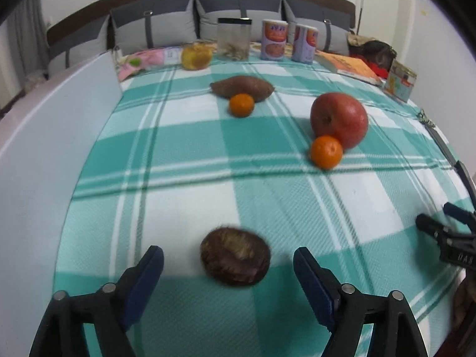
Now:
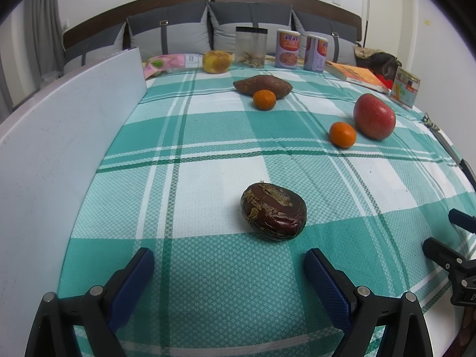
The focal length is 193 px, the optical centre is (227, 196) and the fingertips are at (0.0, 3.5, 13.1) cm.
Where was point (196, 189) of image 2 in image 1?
[162, 225]
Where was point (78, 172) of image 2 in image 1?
[55, 200]
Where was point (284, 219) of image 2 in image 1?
[242, 273]
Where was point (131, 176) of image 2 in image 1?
[102, 207]
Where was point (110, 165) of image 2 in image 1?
[83, 192]
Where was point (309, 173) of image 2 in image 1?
[282, 201]
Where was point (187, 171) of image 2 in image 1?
[154, 202]
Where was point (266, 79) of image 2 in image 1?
[244, 80]
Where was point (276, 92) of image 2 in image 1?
[256, 96]
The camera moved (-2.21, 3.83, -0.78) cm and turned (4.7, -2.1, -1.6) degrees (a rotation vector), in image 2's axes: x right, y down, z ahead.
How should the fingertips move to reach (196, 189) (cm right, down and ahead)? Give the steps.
In image 1: (162, 225)
Lens distortion: small
Without the rotation = (162, 225) rotated by (-4.7, 2.1, 1.6) degrees = (168, 239)
Shift in y = 239 - 189 = 50 px
Pixels from centre = 239 - 196 = 43 px
Depth = (focal length * move down - pixels from centre * move ahead) / shift = (193 * 3.83 - 43 * (-0.78)) / 50 = (739.19 - (-33.54)) / 50 = 772.73 / 50 = 15.5 cm
Right of the camera = (x - centre x) * depth / focal length = (196 - 227) * 15.5 / 193 = -2.5 cm
Down from the camera = (y - centre y) * depth / focal length = (189 - 196) * 15.5 / 193 = -0.6 cm
Offset = (right, down, depth) - fingertips = (-2.5, -0.6, 15.5) - (0.0, 3.5, 13.1) = (-2.5, -4.1, 2.4) cm
Is that point where the fingertips would close? no
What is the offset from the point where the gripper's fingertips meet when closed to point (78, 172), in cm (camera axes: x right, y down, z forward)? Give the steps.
In image 1: (55, 200)
Lens distortion: too large to triangulate
Depth by eye ~ 13.8 cm
Right of the camera ~ -13.8 cm
Down from the camera ~ -2.2 cm
Offset = (right, down, depth) - fingertips = (-13.8, -2.2, 13.8) - (0.0, 3.5, 13.1) = (-13.8, -5.7, 0.7) cm
Is that point where the fingertips would close? no
